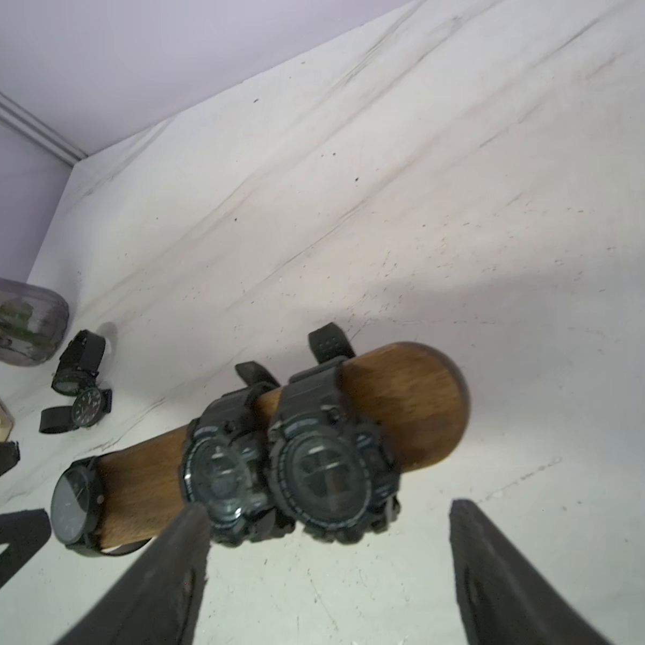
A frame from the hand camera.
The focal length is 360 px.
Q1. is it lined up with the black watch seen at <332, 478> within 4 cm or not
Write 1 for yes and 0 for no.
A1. 1

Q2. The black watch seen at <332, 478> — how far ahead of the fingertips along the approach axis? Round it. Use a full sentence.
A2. In the gripper's forward direction, the gap from the tips to the black watch seen at <332, 478> measures 3 cm.

